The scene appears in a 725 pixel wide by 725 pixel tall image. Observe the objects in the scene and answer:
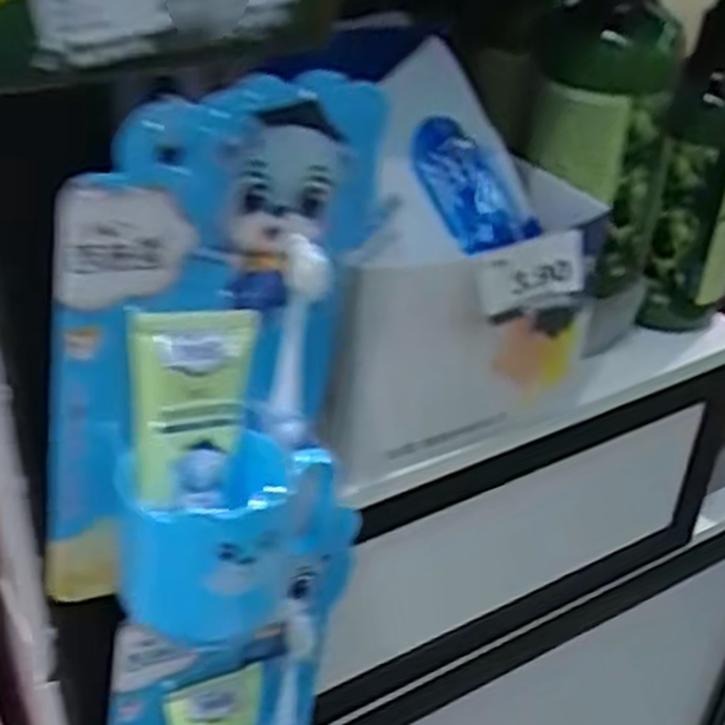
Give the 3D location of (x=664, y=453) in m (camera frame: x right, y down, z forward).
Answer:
(0.214, 0.065, 0.687)

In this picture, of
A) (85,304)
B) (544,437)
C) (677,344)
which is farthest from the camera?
(677,344)

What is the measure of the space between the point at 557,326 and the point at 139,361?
25.2cm

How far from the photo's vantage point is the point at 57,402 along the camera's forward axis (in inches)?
14.87

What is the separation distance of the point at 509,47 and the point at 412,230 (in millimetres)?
177

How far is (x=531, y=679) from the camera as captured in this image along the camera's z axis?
1040 millimetres

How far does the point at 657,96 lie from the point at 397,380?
210mm

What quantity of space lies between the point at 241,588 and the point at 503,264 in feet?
0.670

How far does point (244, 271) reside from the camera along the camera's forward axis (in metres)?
0.389

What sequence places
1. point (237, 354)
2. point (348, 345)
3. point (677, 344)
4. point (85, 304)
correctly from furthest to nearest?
point (677, 344)
point (348, 345)
point (237, 354)
point (85, 304)

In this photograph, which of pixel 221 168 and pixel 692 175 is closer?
pixel 221 168

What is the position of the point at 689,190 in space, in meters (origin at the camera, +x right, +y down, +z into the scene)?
(0.205, -0.108, 0.611)

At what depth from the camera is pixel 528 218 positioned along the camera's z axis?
0.546 m

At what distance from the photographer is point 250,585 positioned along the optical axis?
0.381 meters

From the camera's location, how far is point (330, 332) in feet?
1.456

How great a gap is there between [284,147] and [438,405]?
19.2 cm

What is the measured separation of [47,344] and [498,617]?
417mm

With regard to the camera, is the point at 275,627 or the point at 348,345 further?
the point at 275,627

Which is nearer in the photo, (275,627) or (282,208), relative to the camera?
(282,208)

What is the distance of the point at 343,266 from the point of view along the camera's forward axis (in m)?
0.438

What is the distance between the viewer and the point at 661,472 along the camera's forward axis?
27.50 inches

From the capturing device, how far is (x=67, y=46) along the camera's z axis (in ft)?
1.032

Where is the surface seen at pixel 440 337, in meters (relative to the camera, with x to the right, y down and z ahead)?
(0.039, -0.013, 0.488)
